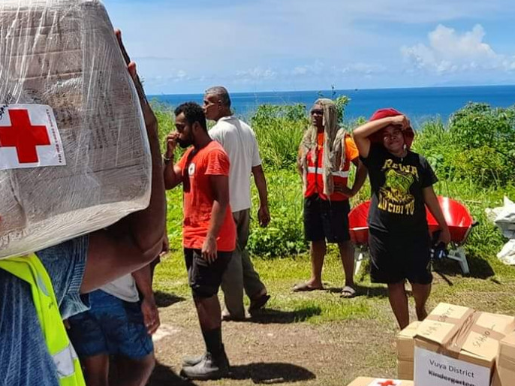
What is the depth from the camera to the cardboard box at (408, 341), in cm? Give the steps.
Opposite edges: (413, 321), (404, 360)
Real size parallel to the image plane ≈ 16.4 cm
Apparent size = sqrt((413 - 404)^2 + (360 - 321)^2) = 40 px
Focal length ≈ 800 px
Depth = focal length * real size / apparent size = 800 * 16.4 / 40 = 328.0 cm
